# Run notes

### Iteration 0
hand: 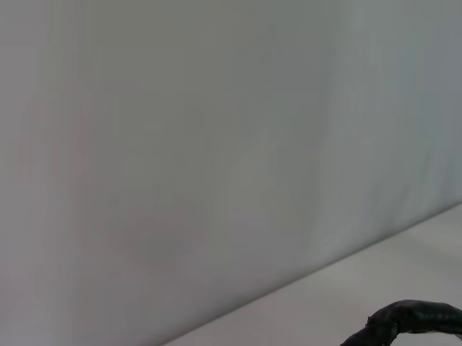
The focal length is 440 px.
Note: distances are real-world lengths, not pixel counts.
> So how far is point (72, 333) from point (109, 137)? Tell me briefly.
It's about 167 mm.
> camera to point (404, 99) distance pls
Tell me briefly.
Approximately 528 mm.
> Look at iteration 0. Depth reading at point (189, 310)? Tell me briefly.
Somewhere near 434 mm.

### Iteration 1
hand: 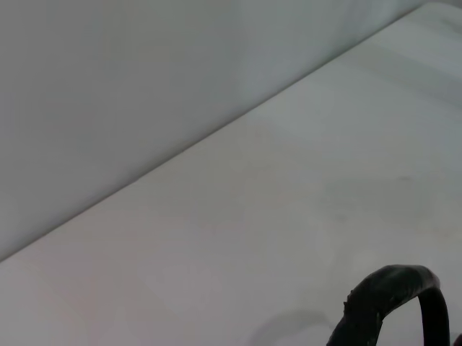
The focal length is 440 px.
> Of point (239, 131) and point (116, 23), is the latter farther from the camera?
no
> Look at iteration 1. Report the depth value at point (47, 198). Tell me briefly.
Somewhere near 409 mm.

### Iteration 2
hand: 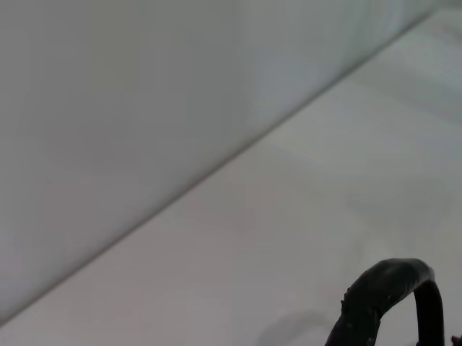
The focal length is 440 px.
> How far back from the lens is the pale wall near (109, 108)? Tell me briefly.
The camera is 376 mm from the pale wall near (109, 108).
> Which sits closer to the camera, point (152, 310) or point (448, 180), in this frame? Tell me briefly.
Point (152, 310).
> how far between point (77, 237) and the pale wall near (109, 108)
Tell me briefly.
Somewhere around 135 mm.
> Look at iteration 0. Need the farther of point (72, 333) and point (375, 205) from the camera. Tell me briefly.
Point (375, 205) is deeper.
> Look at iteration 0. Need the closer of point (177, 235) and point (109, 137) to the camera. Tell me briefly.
Point (109, 137) sits closer.
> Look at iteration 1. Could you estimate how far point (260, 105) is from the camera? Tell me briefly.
Roughly 557 mm from the viewpoint.
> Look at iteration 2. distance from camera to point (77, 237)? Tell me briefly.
About 425 mm from the camera.
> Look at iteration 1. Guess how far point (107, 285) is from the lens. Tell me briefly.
I'd estimate 385 mm.
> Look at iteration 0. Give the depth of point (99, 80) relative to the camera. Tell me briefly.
Depth: 300 mm.
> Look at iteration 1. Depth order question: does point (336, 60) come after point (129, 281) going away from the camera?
yes
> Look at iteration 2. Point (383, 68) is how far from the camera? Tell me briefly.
About 630 mm.
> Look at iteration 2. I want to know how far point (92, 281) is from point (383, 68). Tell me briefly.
Approximately 480 mm.
